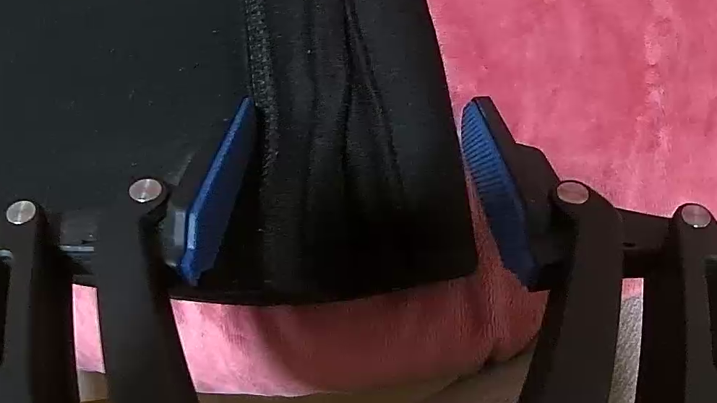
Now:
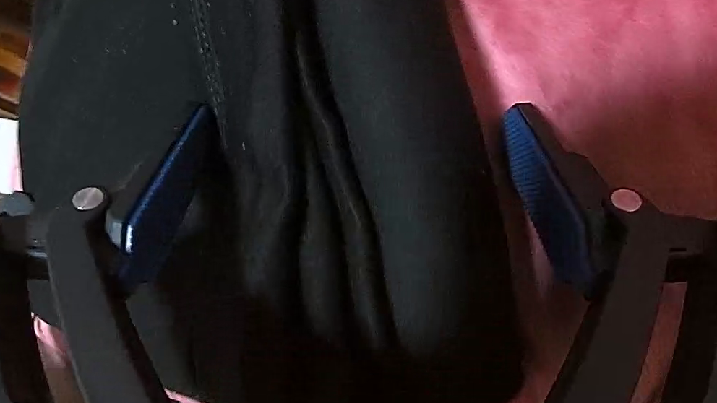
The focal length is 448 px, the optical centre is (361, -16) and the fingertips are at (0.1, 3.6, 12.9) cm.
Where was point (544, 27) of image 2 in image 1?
[478, 17]
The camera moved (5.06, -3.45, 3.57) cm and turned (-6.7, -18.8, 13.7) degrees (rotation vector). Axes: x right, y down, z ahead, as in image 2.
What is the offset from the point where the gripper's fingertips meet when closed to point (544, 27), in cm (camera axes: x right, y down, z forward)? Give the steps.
Match in image 1: (478, 17)
Lens distortion: small
Without the rotation = (478, 17) rotated by (6.7, 18.8, -13.7) degrees = (655, -87)
Shift in y = -87 − 27 = -114 px
Pixels from centre = -87 − (-16) = -71 px
Depth = (focal length × move down − pixels from centre × move ahead) / shift = (448 × (-3.45) − (-71) × 3.57) / (-114) = (-1545.6 − (-253.47)) / (-114) = -1292.13 / (-114) = 11.3 cm
Right of the camera ≈ 5.0 cm
Down from the camera ≈ 1.2 cm
From the fingertips = (right, down, depth) − fingertips = (5.0, 1.2, 11.3) − (0.1, 3.6, 12.9) = (4.9, -2.4, -1.6) cm
Between the fingers? no
